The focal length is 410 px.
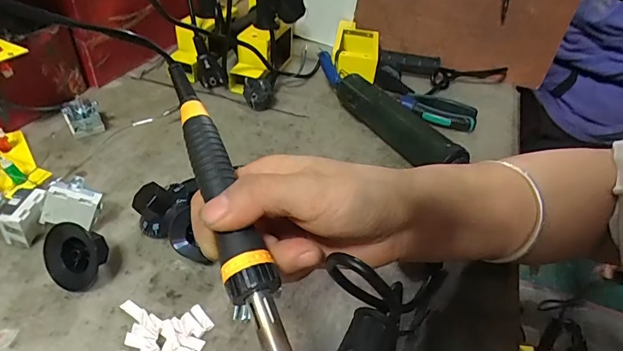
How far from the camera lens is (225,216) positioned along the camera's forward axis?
18.2 centimetres

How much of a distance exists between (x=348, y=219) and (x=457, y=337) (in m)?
0.16

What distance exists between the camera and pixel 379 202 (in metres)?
0.20

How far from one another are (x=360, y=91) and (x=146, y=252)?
11.39 inches

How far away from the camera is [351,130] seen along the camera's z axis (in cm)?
47.7

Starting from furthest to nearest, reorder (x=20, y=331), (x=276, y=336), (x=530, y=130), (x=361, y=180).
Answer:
(x=530, y=130) → (x=20, y=331) → (x=361, y=180) → (x=276, y=336)

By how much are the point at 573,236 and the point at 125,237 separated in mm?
343

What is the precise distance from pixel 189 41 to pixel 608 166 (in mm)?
460

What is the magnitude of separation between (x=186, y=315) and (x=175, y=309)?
0.01 meters

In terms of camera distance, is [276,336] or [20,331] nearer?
[276,336]

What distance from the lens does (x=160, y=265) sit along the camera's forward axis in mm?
315

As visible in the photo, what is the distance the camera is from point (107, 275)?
1.002ft

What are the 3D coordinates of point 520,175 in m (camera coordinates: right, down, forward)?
(0.139, 0.000, 0.271)

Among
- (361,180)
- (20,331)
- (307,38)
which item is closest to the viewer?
(361,180)

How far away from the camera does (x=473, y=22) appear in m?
0.63

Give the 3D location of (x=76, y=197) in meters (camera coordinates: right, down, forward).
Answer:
(-0.181, 0.017, 0.316)

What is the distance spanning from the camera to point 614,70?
86.0 cm

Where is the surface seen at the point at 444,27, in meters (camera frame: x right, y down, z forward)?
(0.196, -0.218, 0.602)

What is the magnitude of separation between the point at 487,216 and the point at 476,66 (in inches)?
17.16

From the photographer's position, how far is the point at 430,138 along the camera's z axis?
1.329 ft

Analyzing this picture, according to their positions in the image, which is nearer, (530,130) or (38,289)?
(38,289)

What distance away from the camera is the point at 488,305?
311mm

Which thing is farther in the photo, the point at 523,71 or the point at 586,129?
the point at 586,129
